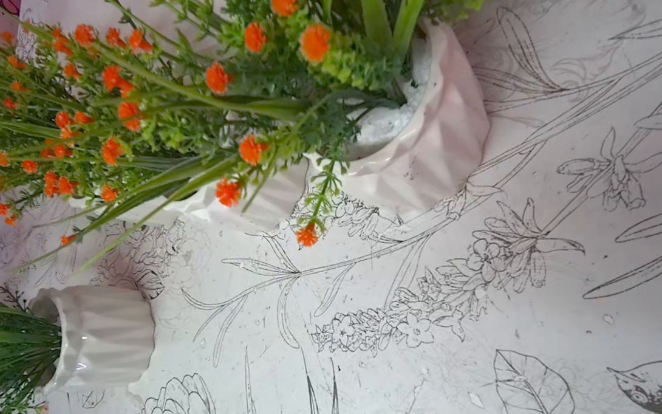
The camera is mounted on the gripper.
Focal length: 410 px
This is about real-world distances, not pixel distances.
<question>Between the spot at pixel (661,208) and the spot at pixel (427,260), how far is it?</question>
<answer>4.5 inches</answer>
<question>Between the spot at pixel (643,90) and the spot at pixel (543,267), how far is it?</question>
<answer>3.6 inches</answer>
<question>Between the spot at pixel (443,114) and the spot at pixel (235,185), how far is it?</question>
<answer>4.3 inches</answer>
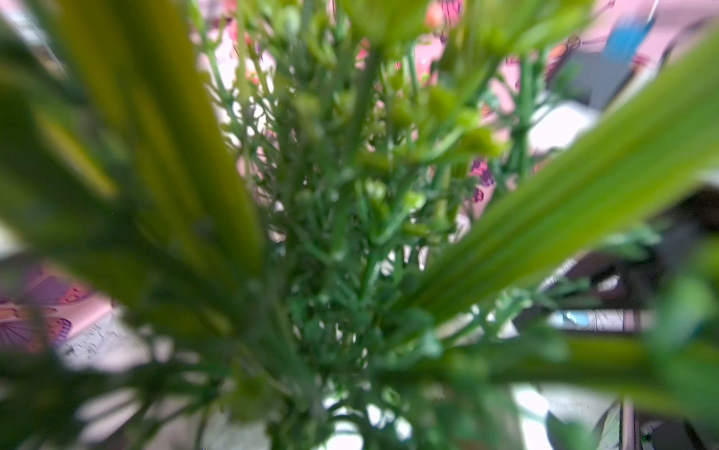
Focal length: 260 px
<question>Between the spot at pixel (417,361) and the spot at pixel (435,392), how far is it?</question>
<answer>0.3 inches</answer>
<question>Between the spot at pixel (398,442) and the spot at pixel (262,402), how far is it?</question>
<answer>1.7 inches</answer>
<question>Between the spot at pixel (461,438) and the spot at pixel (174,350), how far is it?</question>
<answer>3.0 inches</answer>
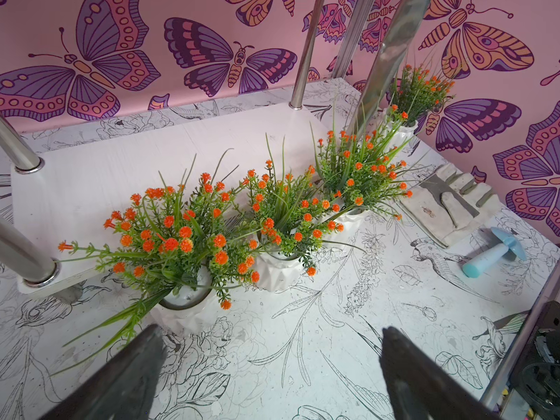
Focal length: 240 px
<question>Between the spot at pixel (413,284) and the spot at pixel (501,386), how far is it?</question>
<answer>5.9 inches</answer>
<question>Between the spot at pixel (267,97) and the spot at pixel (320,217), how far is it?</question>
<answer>19.2 inches</answer>
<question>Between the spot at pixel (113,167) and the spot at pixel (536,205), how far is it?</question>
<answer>33.4 inches</answer>
